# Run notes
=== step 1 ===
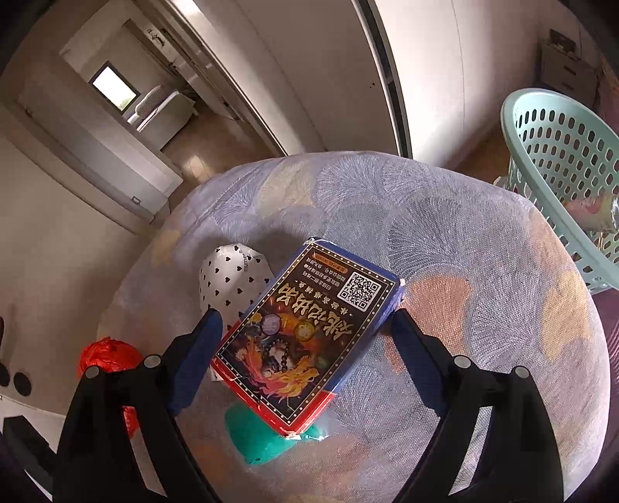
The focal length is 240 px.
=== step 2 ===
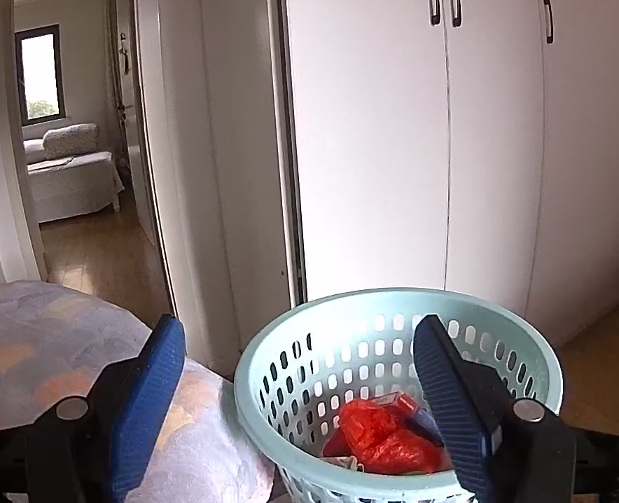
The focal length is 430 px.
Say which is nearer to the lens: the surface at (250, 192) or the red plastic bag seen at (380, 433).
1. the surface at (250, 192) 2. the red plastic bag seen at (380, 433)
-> 2
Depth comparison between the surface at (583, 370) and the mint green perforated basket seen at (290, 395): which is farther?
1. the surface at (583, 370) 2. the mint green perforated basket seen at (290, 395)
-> 1
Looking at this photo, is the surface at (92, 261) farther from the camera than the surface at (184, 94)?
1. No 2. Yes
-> 2
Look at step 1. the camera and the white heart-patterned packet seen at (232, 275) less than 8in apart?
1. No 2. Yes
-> 2
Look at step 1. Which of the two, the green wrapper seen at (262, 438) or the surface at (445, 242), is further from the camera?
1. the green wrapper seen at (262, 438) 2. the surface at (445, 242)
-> 2
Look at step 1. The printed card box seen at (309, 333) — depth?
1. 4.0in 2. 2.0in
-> 1
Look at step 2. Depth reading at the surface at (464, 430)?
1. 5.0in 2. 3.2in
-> 2
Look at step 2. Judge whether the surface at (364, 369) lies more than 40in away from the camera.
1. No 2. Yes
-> 1
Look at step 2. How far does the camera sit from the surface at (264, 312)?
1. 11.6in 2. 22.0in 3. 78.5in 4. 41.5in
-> 4
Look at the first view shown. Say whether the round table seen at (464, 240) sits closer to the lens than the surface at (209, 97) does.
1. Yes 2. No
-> 1
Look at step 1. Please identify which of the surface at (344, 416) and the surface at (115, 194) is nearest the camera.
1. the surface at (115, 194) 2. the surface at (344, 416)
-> 2
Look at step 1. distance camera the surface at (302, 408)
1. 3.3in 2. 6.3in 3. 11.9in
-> 1
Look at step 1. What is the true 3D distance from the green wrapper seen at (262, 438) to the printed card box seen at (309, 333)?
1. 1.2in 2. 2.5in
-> 2
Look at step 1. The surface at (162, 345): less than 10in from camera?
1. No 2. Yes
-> 2
